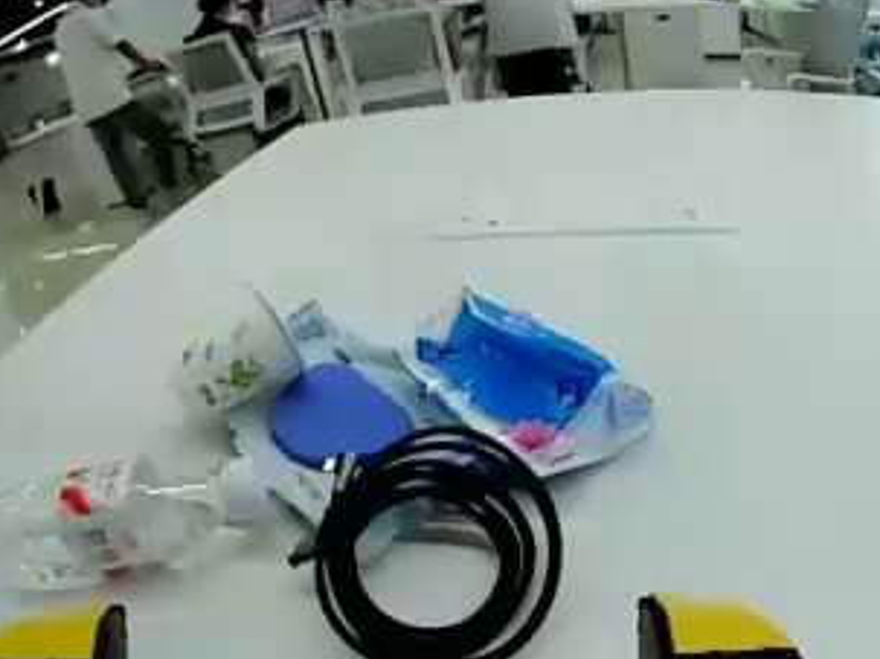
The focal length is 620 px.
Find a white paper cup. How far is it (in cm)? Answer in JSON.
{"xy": [242, 358], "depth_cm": 38.2}
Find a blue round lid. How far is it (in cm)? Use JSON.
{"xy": [326, 416], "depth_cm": 38.1}
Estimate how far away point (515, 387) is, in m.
0.341
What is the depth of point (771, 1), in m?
2.180
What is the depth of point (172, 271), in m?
0.692
